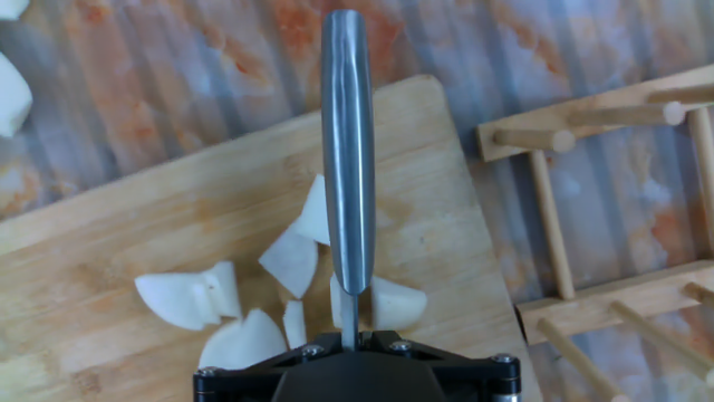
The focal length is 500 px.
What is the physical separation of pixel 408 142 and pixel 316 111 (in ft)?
0.194

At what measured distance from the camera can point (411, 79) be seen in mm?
280

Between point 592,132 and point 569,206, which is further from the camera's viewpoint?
point 569,206

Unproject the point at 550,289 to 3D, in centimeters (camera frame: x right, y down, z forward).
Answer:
(11.5, 5.0, 30.8)

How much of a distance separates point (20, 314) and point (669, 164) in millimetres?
395

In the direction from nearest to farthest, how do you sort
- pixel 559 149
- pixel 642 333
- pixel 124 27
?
pixel 559 149
pixel 642 333
pixel 124 27

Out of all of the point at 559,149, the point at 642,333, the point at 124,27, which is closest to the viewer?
the point at 559,149

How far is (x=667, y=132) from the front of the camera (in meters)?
0.296

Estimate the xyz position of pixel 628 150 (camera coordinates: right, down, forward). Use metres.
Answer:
(0.157, -0.034, 0.298)

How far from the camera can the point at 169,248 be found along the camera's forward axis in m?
0.293

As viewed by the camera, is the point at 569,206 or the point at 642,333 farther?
the point at 569,206

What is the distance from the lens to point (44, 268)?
0.971 feet

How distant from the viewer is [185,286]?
28.1 cm

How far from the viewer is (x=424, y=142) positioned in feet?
0.929

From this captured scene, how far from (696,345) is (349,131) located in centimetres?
29.0

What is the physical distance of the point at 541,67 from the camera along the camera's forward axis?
292 millimetres

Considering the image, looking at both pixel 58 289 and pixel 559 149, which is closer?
pixel 559 149

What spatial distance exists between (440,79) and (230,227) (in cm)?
14.9

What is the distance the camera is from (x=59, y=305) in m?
0.298

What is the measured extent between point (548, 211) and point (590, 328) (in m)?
0.073

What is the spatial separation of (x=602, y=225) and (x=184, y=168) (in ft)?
0.817

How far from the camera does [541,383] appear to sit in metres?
0.316

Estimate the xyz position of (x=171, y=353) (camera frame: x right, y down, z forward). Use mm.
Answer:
(-113, 86, 301)
